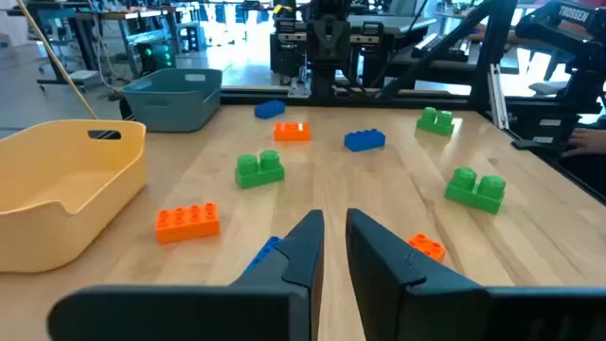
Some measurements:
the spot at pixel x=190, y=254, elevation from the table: 0.0 centimeters
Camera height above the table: 21.7 centimeters
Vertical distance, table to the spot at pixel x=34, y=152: 5.5 centimeters
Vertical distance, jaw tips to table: 14.7 centimeters
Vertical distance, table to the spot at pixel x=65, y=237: 3.1 centimeters
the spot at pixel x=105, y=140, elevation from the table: 5.3 centimeters
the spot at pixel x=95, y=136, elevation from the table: 5.6 centimeters
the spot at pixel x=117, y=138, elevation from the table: 5.4 centimeters
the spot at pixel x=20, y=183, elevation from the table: 3.0 centimeters
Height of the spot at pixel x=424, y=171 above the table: 0.0 centimeters
